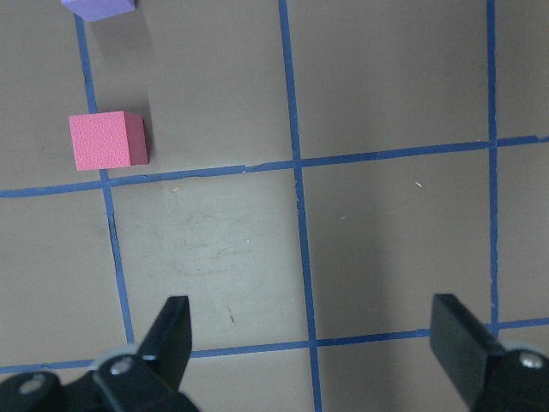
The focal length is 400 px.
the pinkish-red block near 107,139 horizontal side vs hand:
left
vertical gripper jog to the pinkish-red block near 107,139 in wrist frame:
5.1 centimetres up
